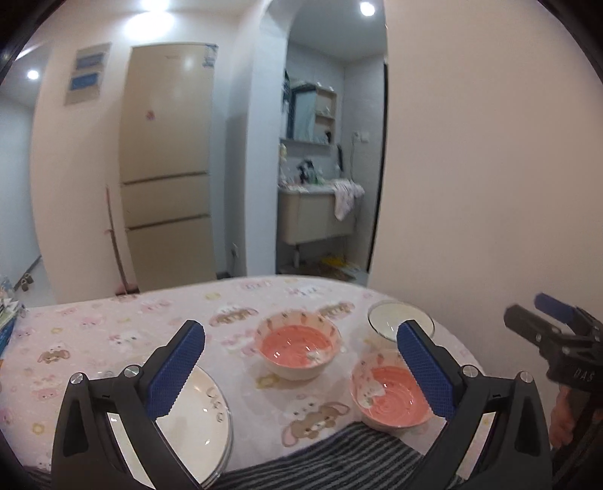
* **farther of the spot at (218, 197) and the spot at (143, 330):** The spot at (218, 197).
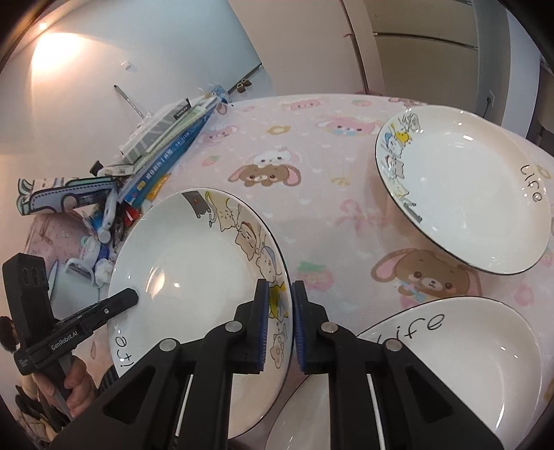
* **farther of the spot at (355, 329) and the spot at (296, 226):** The spot at (296, 226).
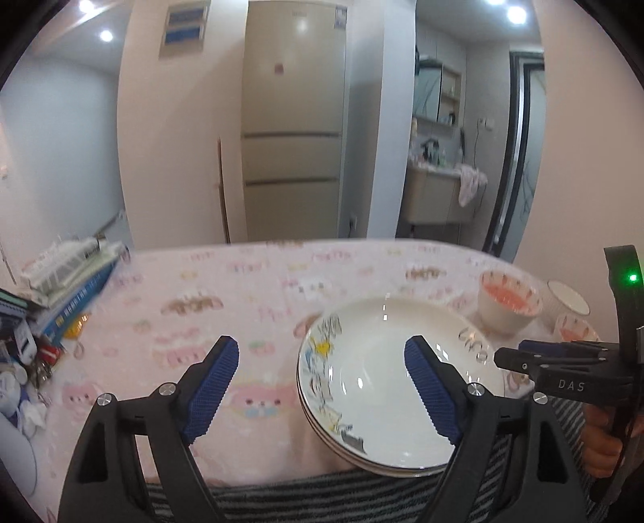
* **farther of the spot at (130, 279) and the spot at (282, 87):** The spot at (282, 87).
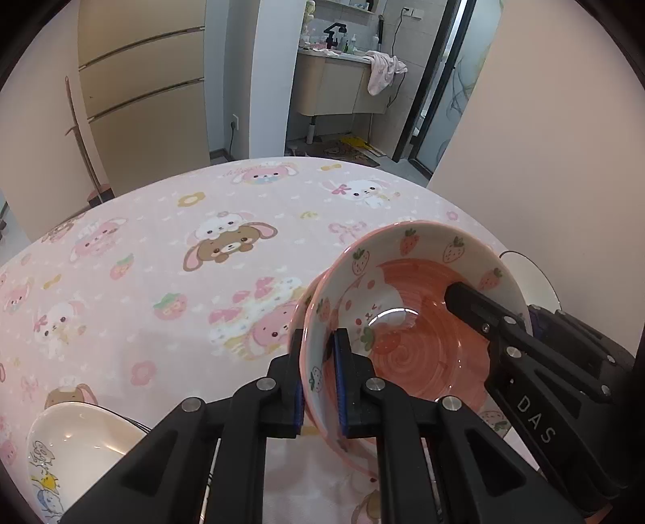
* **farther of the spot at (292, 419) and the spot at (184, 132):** The spot at (184, 132).
